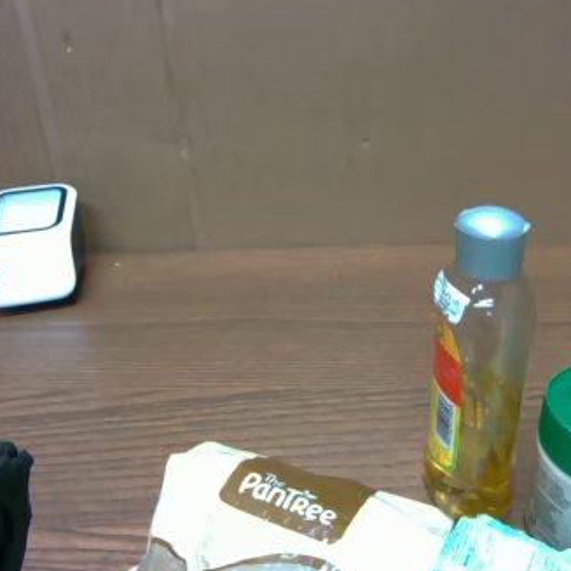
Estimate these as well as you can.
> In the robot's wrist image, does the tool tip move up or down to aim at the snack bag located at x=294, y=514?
down
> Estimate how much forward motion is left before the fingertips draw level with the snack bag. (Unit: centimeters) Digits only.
13.3
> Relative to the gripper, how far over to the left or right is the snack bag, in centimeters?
1.5 to the left
